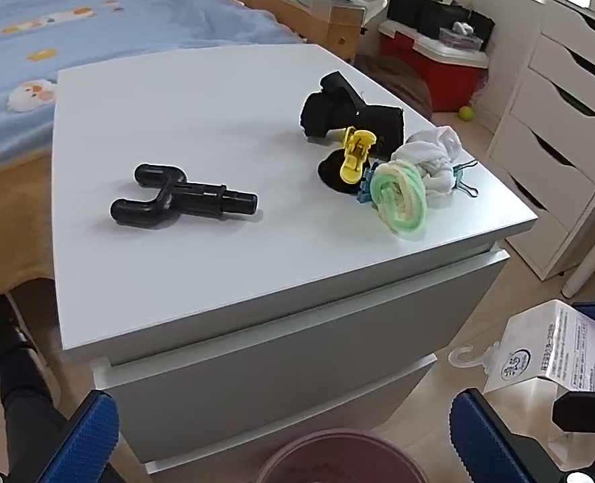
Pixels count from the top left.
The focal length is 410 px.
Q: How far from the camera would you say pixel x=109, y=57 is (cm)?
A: About 54 centimeters
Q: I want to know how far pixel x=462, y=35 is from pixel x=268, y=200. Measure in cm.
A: About 156 centimeters
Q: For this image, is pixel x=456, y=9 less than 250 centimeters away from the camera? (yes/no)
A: Yes
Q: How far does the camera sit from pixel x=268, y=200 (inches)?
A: About 10 inches
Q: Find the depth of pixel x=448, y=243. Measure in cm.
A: About 26 centimeters
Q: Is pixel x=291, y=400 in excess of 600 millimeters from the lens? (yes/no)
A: No
